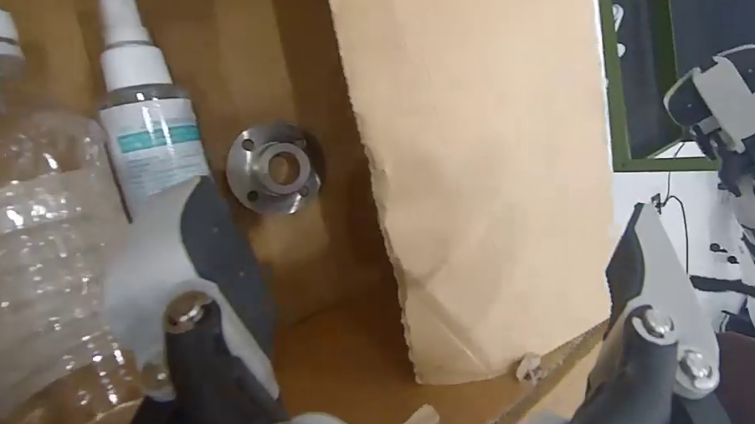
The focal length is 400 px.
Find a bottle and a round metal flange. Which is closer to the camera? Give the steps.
Bottle: pixel (148, 118), depth ≈ 17.7 cm
Round metal flange: pixel (267, 188), depth ≈ 22.9 cm
Compare the depths: 17.7 < 22.9
Closer to the camera: bottle
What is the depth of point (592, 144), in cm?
19.1
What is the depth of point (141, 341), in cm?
8.3
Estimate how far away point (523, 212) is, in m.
0.178
